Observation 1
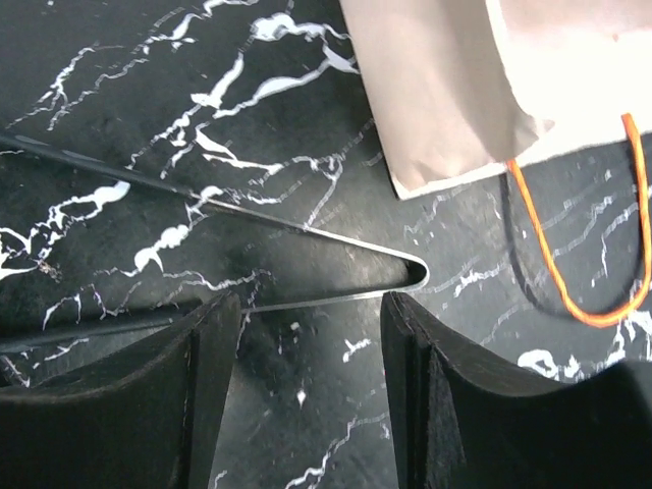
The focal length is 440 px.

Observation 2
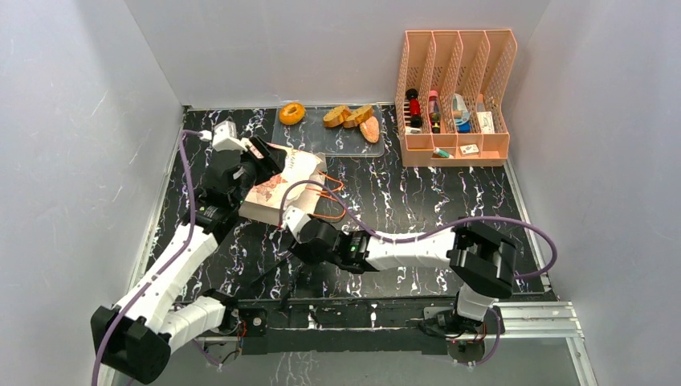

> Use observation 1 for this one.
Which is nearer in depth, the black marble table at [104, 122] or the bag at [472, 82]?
The bag
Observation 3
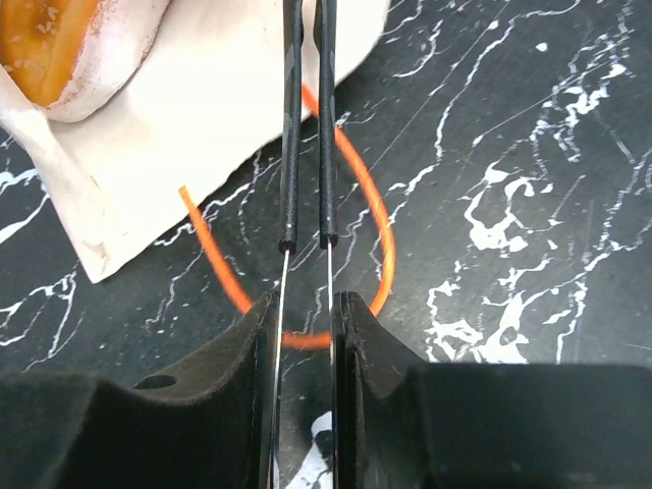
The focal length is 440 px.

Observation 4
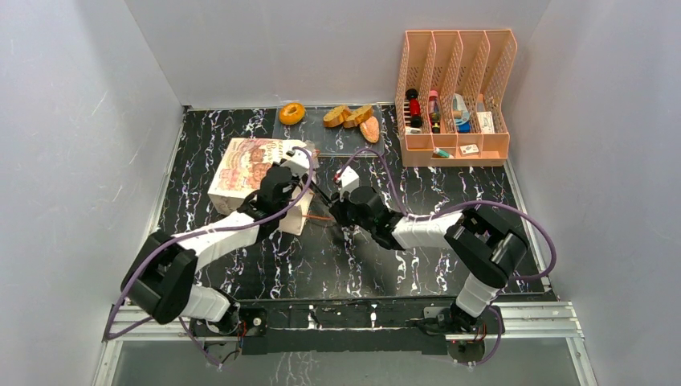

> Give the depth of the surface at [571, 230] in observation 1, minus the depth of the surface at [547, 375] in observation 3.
197 millimetres
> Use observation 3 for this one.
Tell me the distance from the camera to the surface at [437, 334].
193 millimetres
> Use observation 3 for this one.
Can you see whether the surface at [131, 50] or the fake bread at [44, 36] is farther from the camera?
The surface at [131, 50]
